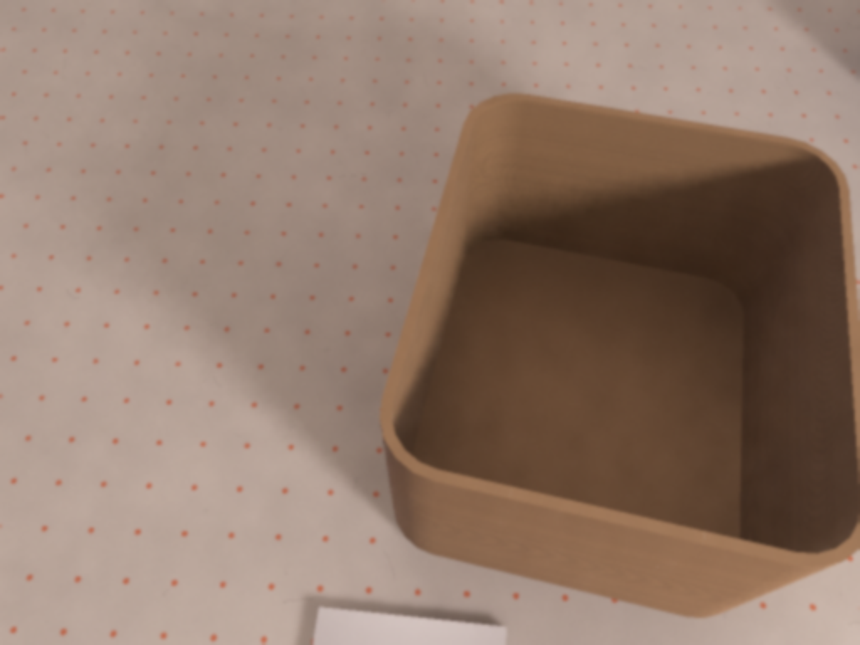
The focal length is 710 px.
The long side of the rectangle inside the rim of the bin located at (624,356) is 0.17m.
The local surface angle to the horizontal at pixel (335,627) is 0 degrees.
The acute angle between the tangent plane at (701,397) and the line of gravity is 90 degrees.
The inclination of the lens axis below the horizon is 60 degrees.
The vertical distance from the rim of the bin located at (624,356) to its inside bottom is 0.10m.
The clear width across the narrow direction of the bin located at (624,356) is 0.15m.
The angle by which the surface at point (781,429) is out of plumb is 0 degrees.
